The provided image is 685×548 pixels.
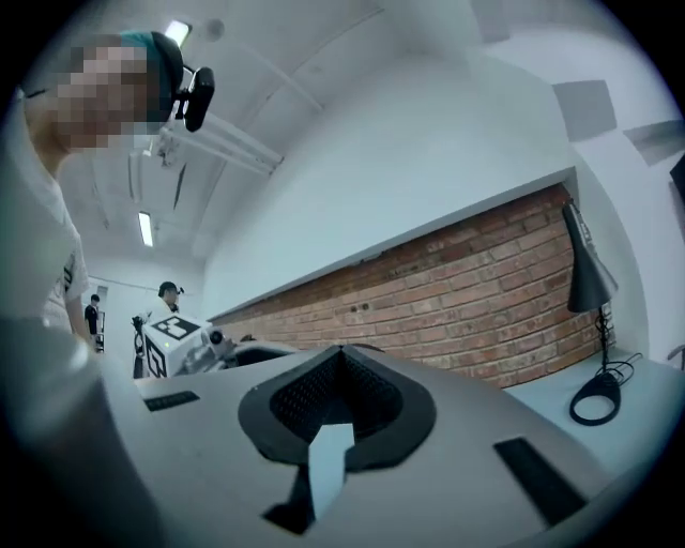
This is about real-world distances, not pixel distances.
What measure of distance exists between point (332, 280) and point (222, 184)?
217.1 cm

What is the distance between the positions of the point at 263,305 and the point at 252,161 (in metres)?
1.57

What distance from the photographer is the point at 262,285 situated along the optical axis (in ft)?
3.94

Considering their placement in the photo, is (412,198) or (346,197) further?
(346,197)

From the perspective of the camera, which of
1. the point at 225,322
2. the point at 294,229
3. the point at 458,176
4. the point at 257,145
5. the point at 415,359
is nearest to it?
the point at 458,176

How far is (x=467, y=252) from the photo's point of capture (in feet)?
1.78

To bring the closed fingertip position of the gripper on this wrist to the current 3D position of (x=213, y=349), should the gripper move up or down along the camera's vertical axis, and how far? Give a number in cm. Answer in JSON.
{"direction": "down", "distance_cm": 4.3}

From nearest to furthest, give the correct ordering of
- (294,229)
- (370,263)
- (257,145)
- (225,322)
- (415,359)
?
(415,359), (370,263), (294,229), (257,145), (225,322)

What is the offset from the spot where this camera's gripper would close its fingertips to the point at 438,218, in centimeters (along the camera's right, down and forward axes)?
(35.2, -23.5, 41.4)

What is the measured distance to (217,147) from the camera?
4.039ft

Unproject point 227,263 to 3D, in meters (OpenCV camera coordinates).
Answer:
(-1.520, -0.074, 1.885)

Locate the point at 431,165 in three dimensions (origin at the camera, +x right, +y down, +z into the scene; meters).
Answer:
(0.365, -0.425, 0.546)

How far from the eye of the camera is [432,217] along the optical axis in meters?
0.53

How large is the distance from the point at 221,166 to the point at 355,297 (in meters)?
2.26

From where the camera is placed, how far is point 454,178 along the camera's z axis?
0.49m

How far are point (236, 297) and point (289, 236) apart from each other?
1019 millimetres

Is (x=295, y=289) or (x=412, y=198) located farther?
(x=295, y=289)

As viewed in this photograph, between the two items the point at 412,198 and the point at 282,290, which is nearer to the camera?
the point at 412,198

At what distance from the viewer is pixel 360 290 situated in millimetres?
814

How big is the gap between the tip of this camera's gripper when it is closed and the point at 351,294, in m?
0.74

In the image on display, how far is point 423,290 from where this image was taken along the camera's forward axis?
62.7 centimetres

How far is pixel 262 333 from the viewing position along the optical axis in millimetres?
1347

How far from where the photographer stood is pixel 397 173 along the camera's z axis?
2.096 feet

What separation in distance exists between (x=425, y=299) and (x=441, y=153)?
2.009 feet

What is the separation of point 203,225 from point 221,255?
0.83 m

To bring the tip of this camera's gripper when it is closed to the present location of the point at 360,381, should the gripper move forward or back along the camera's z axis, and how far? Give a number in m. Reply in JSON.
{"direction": "back", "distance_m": 0.020}

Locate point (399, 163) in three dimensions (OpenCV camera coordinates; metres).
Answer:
(0.261, -0.483, 0.638)
